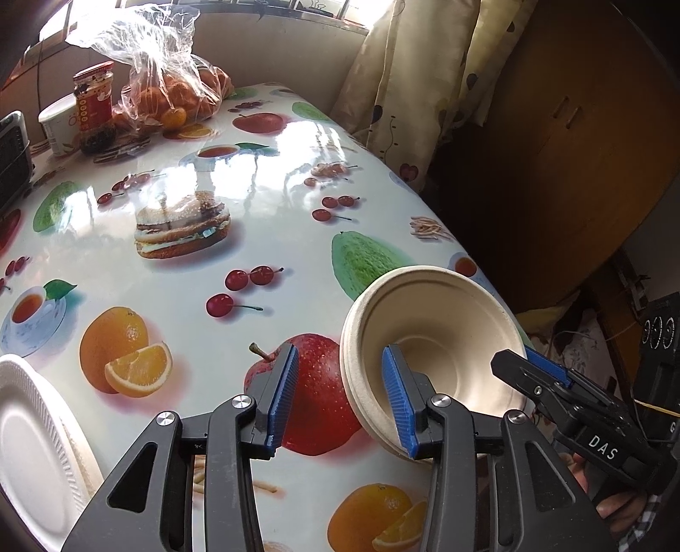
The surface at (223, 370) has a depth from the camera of 15.2 centimeters.
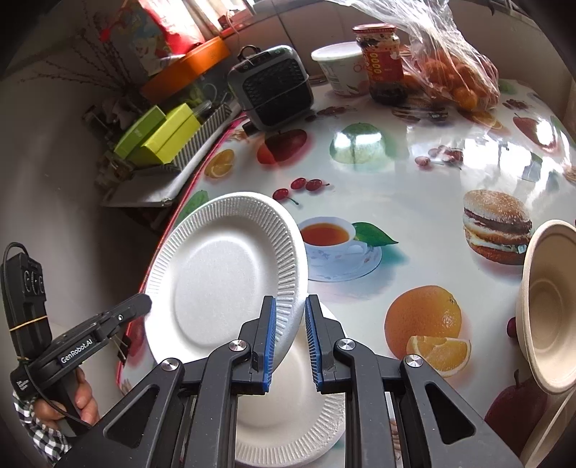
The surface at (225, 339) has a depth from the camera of 14.5 centimeters.
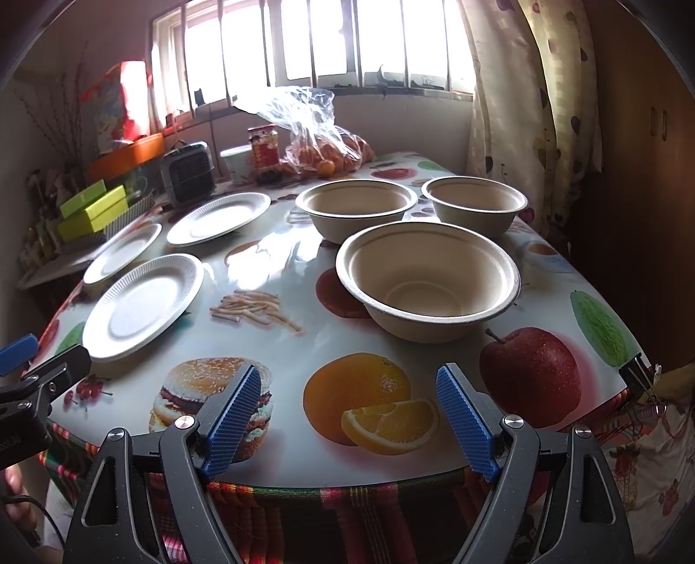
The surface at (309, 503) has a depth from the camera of 10.5 centimeters.
